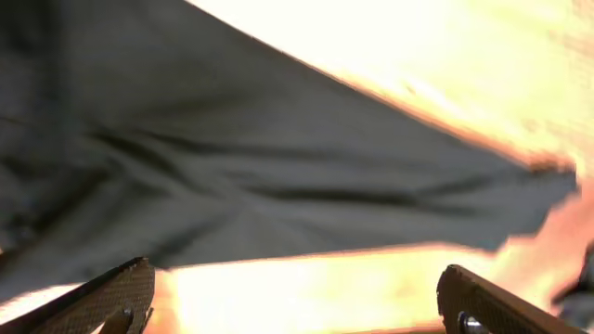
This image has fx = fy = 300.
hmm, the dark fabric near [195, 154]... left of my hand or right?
Left!
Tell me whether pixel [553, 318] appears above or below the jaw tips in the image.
In the image, pixel [553, 318] is below the jaw tips.
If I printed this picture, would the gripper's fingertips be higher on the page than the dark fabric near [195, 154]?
No.
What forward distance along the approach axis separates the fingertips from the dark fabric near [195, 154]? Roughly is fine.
Looks like 15 cm.
